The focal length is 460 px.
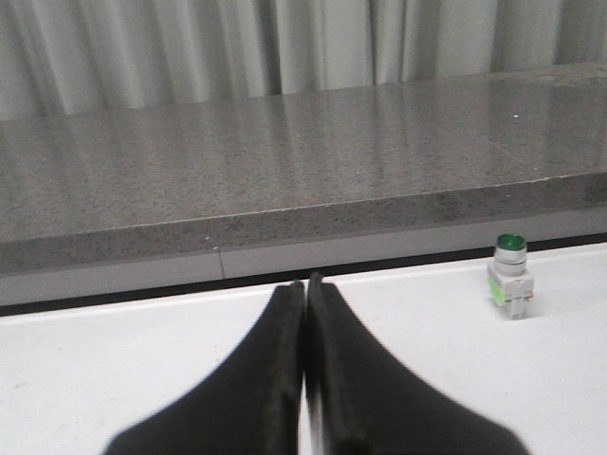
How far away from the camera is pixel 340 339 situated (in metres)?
0.089

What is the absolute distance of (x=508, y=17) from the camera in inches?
44.80

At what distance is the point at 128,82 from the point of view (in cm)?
106.5

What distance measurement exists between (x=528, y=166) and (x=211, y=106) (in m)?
0.703

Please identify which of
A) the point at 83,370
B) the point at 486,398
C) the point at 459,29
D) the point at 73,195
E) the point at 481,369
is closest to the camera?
the point at 486,398

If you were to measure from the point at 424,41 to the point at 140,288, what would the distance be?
886 millimetres

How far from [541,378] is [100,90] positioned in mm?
1058

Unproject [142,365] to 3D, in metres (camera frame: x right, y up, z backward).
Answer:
(-0.153, -0.151, -0.443)

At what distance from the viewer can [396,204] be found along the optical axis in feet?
1.677

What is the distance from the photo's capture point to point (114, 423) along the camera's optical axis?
15.13 inches

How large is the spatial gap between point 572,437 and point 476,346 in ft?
0.344

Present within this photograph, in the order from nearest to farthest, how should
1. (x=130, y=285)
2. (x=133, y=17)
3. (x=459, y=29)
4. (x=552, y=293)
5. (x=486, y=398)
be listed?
(x=486, y=398) → (x=552, y=293) → (x=130, y=285) → (x=133, y=17) → (x=459, y=29)

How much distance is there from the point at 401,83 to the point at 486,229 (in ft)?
2.007

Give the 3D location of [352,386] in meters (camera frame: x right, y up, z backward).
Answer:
(0.007, -0.027, -0.071)

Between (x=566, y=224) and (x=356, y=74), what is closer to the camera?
(x=566, y=224)

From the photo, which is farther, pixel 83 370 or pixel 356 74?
pixel 356 74

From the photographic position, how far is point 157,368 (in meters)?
0.438

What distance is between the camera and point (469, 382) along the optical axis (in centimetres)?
38.9

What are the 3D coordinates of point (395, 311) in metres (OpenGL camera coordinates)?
(0.094, -0.108, -0.481)

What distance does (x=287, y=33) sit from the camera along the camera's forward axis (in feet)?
3.424

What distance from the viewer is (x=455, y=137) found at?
67.2cm

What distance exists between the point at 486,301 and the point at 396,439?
463 millimetres

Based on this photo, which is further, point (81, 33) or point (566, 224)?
point (81, 33)
